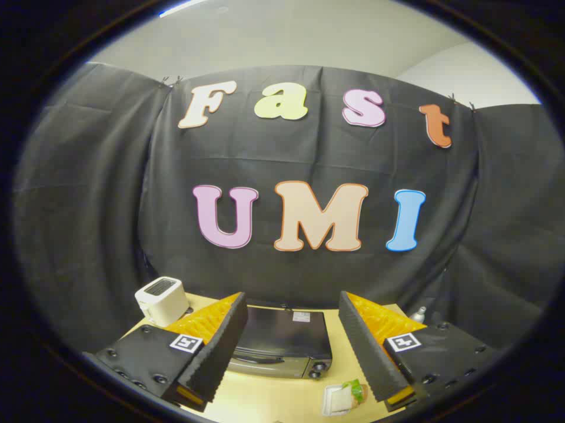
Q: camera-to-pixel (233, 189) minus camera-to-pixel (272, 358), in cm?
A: 44.7 cm.
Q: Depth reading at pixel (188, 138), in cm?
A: 74.7 cm.
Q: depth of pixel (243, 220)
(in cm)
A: 76.8 cm.
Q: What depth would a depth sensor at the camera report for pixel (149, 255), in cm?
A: 84.0 cm.
